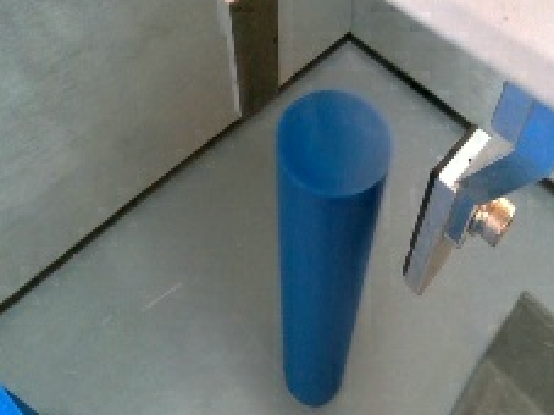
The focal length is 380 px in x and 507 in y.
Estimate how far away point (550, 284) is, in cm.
28.6
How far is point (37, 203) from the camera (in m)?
0.265
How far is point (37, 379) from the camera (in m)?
0.241
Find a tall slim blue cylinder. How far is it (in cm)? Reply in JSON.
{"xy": [333, 145], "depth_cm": 12.8}
